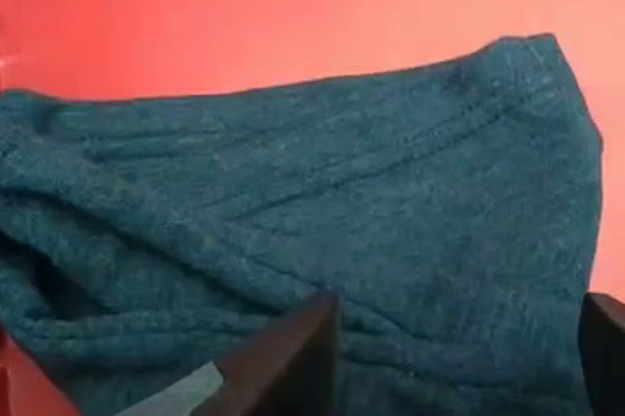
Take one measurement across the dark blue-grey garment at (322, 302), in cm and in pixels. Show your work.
Real span ~ 14.6 cm
Edge pixels: (4, 328), (587, 282)
Span in the image = sqrt((587 - 4)**2 + (328 - 282)**2) = 585 px
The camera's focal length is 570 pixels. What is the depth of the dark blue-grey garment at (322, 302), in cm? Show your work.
Distance from the camera = focal length * real span / span in the image = 570 * 14.6 / 585 = 14.2 cm
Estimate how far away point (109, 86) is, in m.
0.167
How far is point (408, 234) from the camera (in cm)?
15.2
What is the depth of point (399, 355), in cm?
14.0
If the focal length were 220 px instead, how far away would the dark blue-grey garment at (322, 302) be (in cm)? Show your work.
Distance from the camera = focal length * real span / span in the image = 220 * 14.6 / 585 = 5.5 cm
